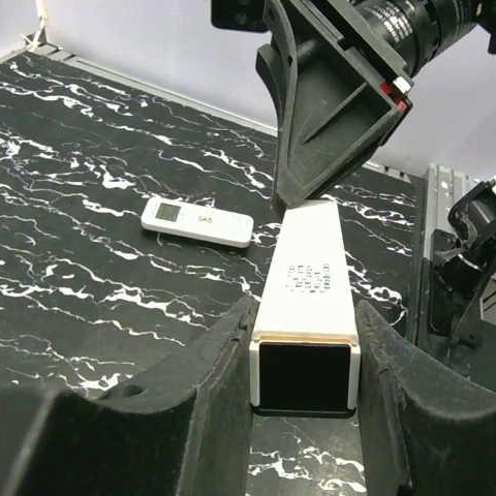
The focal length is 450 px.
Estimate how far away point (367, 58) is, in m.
0.253
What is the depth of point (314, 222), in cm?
20.7
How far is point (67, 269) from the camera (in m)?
0.477
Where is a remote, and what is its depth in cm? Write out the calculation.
Position in the image: (199, 222)
Opposite edges: (144, 211), (251, 233)
Apparent span = √((251 - 144)² + (233 - 211)²) = 109 px
Actual span ≈ 13.1 cm
Distance = focal length · actual span / apparent span = 450 · 13.1 / 109 = 54.1 cm
